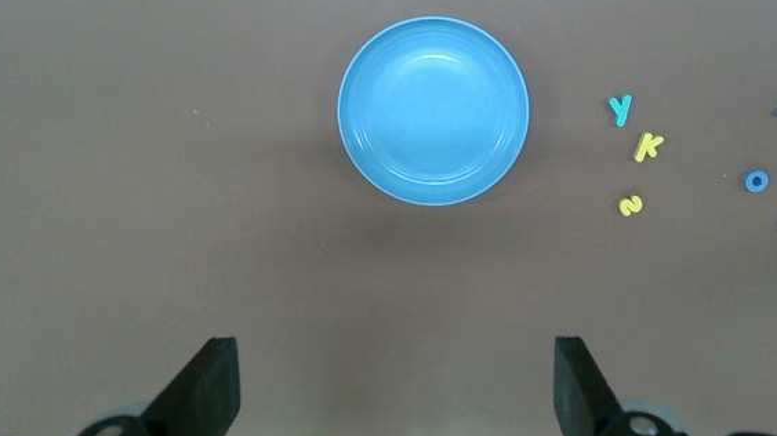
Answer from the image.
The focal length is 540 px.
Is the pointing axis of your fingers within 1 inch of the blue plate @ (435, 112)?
No.
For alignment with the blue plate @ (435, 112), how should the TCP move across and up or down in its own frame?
Right 0.013 m, then up 0.063 m.
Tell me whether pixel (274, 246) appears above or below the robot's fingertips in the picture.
Above.
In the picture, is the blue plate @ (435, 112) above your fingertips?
Yes.
